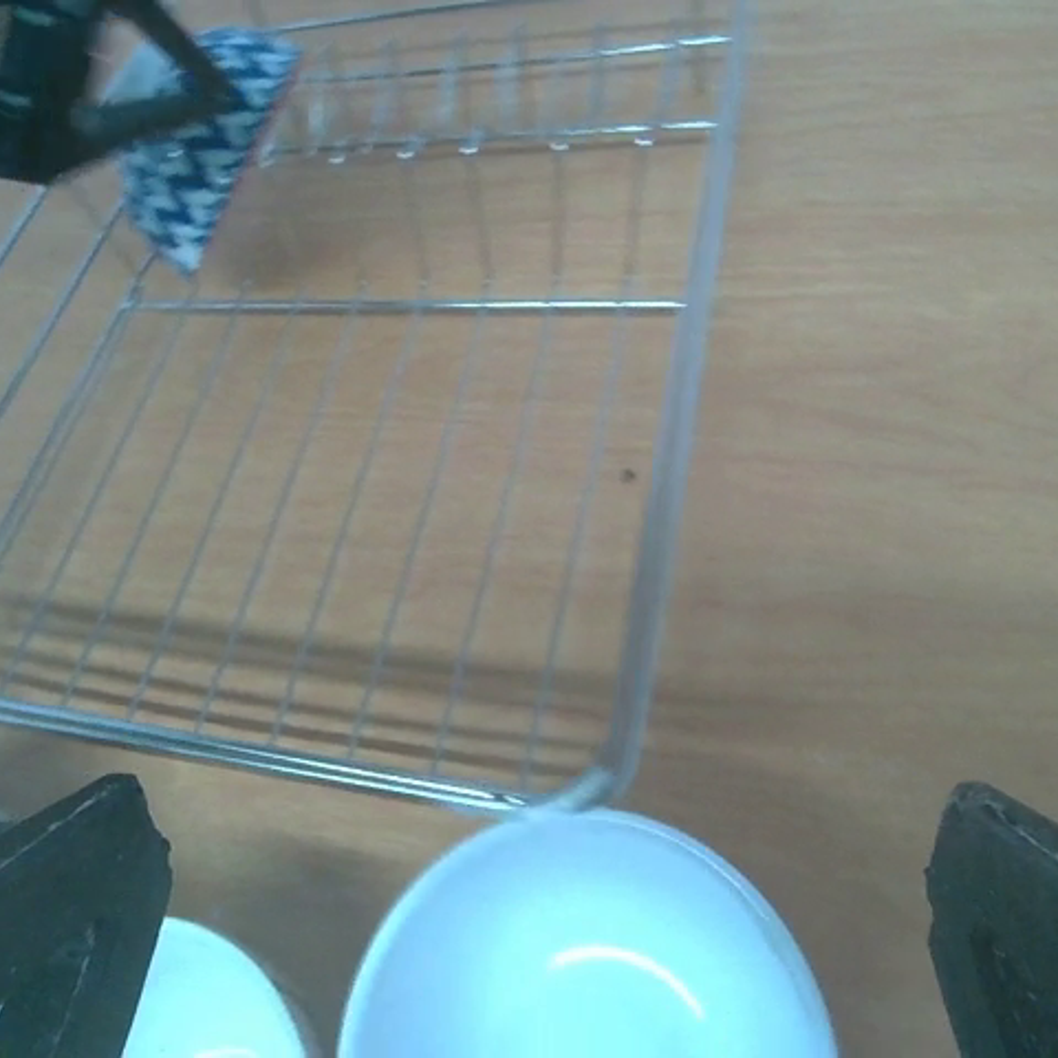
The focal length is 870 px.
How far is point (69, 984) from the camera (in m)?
0.081
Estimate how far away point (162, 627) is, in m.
0.351
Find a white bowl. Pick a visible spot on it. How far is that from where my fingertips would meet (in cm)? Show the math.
Where the fingertips would meet: at (546, 829), depth ≈ 9.5 cm
White bowl: at (587, 935), depth ≈ 24.8 cm
Forward = object depth − fingertip depth = 24.8 − 9.5 = 15.3 cm
Right of the fingertips ≈ 1.3 cm
Down from the fingertips ≈ 8.5 cm
Total distance = √(forward² + right² + down²) = √(15.3² + 1.3² + 8.5²) = 17.6 cm
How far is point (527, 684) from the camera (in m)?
0.304
